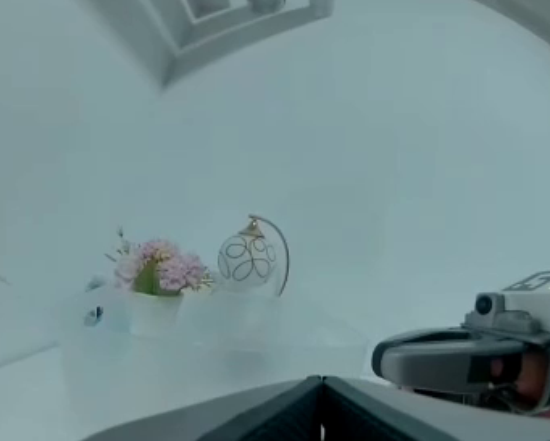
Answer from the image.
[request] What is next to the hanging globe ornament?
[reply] Pink flowers in a white pot
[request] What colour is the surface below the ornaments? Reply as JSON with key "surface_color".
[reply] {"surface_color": "white"}
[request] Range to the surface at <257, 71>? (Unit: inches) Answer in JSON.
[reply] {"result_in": 31.1}
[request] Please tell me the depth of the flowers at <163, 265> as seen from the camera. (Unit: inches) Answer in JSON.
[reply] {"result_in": 11.9}
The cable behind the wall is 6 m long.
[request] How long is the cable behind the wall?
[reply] The cable behind the wall is 6 m long.
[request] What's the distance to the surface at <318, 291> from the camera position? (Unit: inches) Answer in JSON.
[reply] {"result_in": 25.4}
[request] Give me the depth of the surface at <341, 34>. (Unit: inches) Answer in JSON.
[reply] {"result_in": 31.2}
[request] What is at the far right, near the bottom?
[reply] It is a grey and black device with a small round camera-like lens on it.
